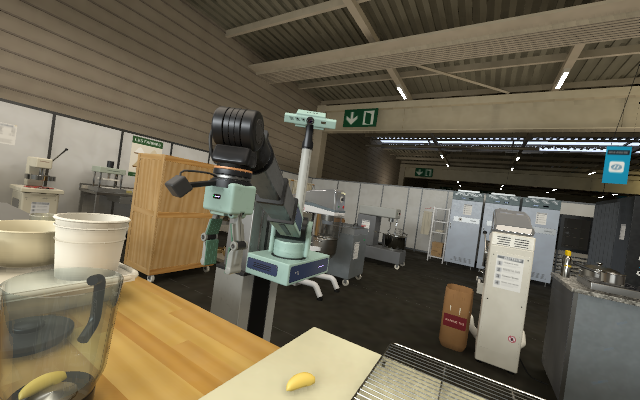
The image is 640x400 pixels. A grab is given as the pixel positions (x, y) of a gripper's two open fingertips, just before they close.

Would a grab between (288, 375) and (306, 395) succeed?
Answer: Yes

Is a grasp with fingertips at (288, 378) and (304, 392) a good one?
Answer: Yes

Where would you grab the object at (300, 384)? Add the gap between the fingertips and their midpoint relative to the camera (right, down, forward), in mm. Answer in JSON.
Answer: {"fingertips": [[281, 391], [316, 377]], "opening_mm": 77, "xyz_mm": [-37, 339, 508]}

